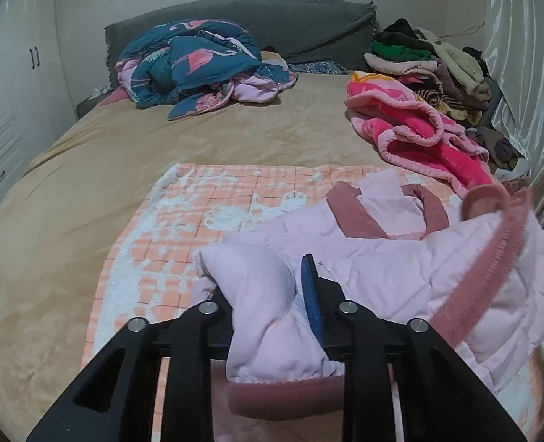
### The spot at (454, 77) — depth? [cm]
The camera is 96.4 centimetres from the spot at (454, 77).

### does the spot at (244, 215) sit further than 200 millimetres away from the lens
Yes.

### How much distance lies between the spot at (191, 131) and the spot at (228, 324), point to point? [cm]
Just about 73.3 centimetres.

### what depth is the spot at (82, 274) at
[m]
It's about 0.313 metres away.

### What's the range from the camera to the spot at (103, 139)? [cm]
72.0 centimetres, roughly.

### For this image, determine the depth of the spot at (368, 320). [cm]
Approximately 7.4 centimetres.

